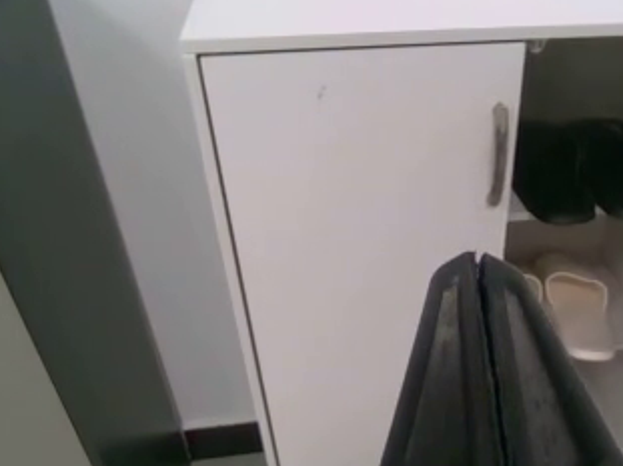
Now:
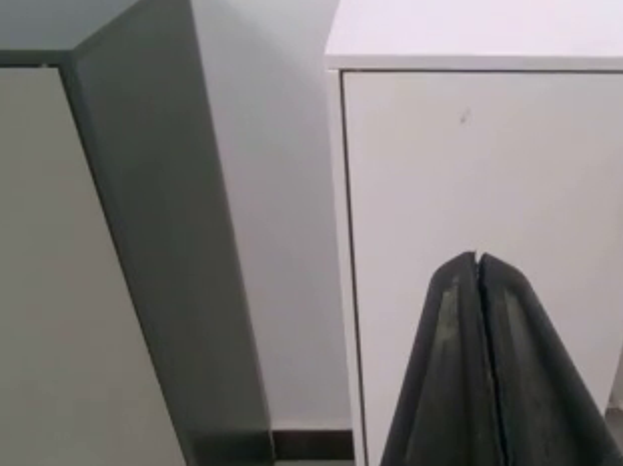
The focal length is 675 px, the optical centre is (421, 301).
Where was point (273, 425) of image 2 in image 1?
[184, 425]
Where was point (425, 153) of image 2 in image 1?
[289, 130]
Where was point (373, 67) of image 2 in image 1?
[229, 50]
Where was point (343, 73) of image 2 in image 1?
[200, 57]
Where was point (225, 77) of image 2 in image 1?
[93, 75]
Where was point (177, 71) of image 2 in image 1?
[39, 70]
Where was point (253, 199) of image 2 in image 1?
[136, 197]
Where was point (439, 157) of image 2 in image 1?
[303, 133]
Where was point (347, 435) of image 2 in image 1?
[253, 427]
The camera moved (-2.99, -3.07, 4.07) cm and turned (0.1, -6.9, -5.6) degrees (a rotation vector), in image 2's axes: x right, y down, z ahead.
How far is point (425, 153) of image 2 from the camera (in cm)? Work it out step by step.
In image 1: (289, 130)
Lens distortion: small
With the camera's turn undone = (289, 130) rotated by (-0.1, 6.9, 5.6) degrees = (389, 126)
Disparity in x = 389 - 425 = -36 px
Pixels from centre = 389 - 421 = -32 px
Depth = (focal length * move right - pixels from centre * move ahead) / disparity = (675 * (-2.99) - (-32) * 4.07) / (-36) = (-2018.25 - (-130.24)) / (-36) = -1888.01 / (-36) = 52.4 cm
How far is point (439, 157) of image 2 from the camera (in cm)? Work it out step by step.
In image 1: (303, 133)
Lens distortion: small
With the camera's turn undone = (303, 133) rotated by (-0.1, 6.9, 5.6) degrees = (402, 130)
Disparity in x = 402 - 439 = -37 px
Pixels from centre = 402 - 421 = -19 px
Depth = (focal length * move right - pixels from centre * move ahead) / disparity = (675 * (-2.99) - (-19) * 4.07) / (-37) = (-2018.25 - (-77.33)) / (-37) = -1940.92 / (-37) = 52.5 cm
